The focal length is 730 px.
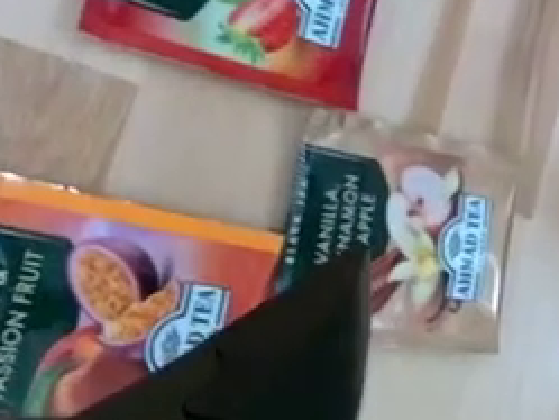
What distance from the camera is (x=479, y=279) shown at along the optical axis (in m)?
0.228

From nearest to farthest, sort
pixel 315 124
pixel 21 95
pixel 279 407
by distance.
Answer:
pixel 279 407 < pixel 21 95 < pixel 315 124

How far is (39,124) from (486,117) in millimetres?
129

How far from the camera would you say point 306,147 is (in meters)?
0.210

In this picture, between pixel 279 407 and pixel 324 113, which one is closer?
pixel 279 407

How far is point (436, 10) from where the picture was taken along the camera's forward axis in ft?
0.726

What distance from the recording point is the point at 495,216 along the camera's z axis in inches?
9.07

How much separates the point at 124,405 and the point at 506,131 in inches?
7.46

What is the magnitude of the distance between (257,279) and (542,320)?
0.102 m

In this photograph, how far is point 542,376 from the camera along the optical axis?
24.1 centimetres

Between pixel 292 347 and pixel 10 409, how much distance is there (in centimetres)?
13.4

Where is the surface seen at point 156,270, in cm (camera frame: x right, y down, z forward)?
(-3.0, 1.5, 19.8)

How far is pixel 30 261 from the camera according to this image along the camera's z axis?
0.189m

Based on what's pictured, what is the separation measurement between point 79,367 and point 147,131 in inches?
2.35

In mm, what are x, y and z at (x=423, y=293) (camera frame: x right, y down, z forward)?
(44, 26, 222)

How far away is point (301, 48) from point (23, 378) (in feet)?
0.350

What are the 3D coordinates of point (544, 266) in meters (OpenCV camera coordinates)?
(0.090, 0.020, 0.238)

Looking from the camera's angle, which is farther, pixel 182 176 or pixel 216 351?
pixel 182 176

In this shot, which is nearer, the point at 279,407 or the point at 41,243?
the point at 279,407

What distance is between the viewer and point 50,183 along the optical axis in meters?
0.193

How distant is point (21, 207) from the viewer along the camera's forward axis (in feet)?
0.618

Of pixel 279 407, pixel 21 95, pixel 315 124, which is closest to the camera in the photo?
pixel 279 407

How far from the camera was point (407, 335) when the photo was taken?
222mm
